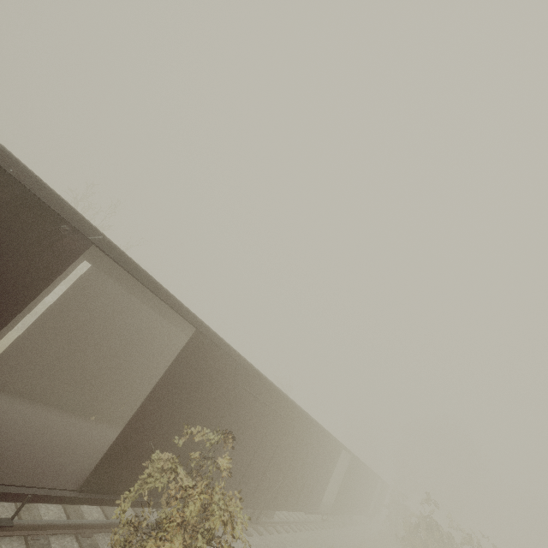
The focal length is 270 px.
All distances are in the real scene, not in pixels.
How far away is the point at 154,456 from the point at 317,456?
1089 centimetres

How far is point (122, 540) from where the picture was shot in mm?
4414

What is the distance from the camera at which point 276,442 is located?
10023 mm

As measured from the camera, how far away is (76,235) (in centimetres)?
403

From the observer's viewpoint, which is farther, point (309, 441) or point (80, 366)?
point (309, 441)

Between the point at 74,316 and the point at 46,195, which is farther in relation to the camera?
the point at 74,316

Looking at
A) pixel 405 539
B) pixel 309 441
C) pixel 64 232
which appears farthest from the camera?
pixel 405 539

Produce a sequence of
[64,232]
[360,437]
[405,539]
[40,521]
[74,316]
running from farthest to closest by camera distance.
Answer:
[360,437] > [405,539] > [74,316] > [40,521] > [64,232]

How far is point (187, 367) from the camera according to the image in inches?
241

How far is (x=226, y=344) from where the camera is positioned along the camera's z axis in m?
6.72

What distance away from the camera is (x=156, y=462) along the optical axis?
494cm

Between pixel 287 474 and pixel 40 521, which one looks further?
pixel 287 474

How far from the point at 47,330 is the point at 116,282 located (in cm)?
189

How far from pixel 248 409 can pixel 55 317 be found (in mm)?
5774

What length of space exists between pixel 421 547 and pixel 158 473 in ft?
57.5

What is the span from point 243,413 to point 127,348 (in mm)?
4080

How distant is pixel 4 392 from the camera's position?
6359 mm

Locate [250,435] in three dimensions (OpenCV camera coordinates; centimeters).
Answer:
(-74, 507, 861)

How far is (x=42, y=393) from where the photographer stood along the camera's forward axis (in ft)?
22.9

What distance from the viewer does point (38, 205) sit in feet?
11.9

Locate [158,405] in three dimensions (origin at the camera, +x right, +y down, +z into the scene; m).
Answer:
(-2.40, 2.74, 5.72)

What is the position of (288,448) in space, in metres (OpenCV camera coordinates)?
(0.60, 6.92, 10.88)

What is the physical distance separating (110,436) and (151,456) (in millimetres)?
3782
